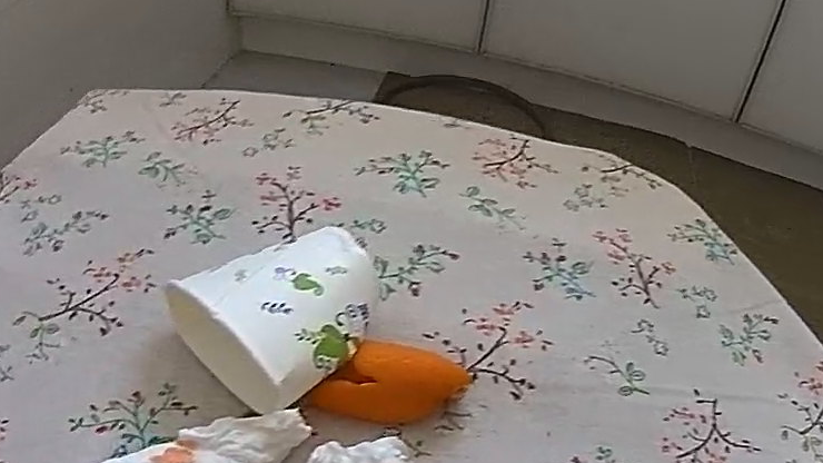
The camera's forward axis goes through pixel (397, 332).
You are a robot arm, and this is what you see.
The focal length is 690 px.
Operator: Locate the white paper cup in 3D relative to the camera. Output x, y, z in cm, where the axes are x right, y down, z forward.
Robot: (-5.1, 0.1, 27.6)
